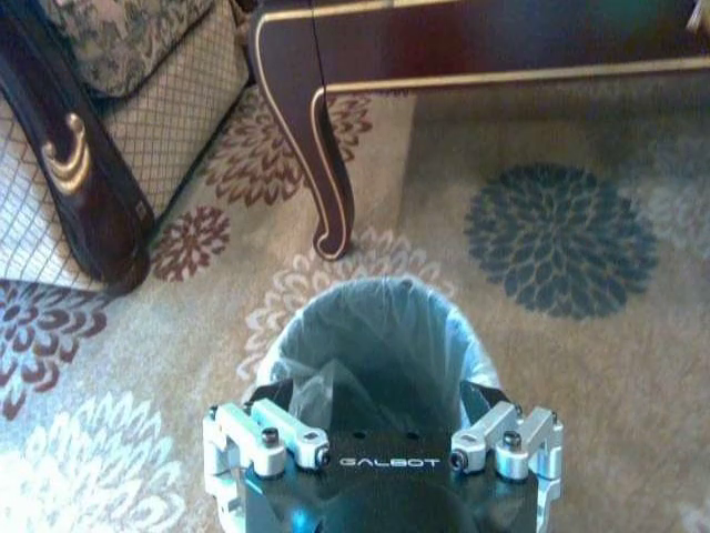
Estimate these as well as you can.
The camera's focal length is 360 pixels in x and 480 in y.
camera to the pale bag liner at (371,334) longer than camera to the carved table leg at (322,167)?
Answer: No
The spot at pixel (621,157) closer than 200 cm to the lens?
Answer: Yes
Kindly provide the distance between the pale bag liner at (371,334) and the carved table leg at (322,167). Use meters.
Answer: Looks like 0.338 m.
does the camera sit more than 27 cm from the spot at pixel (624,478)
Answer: Yes
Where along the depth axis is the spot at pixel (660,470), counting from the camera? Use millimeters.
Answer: Roughly 518 mm.
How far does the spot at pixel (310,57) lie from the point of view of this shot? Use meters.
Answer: Around 0.589 m.
